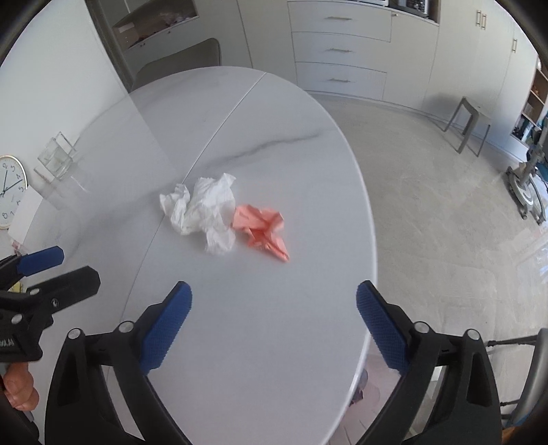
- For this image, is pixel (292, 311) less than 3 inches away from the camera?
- nope
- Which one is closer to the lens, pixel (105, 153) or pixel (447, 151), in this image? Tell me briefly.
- It looks like pixel (105, 153) is nearer.
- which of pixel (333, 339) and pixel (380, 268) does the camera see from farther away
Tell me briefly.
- Pixel (380, 268) is further away.
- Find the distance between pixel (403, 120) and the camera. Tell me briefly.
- I'd estimate 54.2 inches.
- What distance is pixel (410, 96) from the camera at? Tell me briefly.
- It's 51.5 inches away.
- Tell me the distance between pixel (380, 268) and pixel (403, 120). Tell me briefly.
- Straight line: 52.8 inches.
